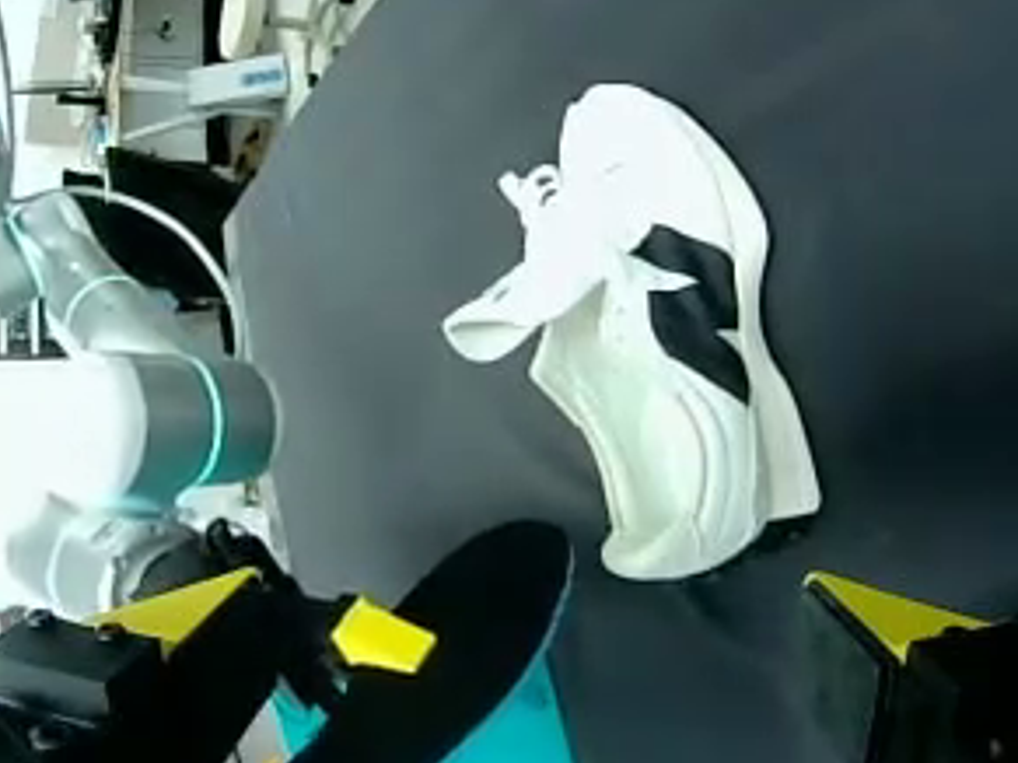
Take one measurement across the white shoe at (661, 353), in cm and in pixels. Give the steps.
Physical span ≈ 23.8 cm
Edges: (534, 172), (776, 516)
Span in pixels = √((776 − 534)² + (516 − 172)²) = 421 px
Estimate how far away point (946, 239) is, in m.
0.322
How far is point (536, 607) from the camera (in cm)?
30.0
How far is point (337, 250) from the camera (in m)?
0.836
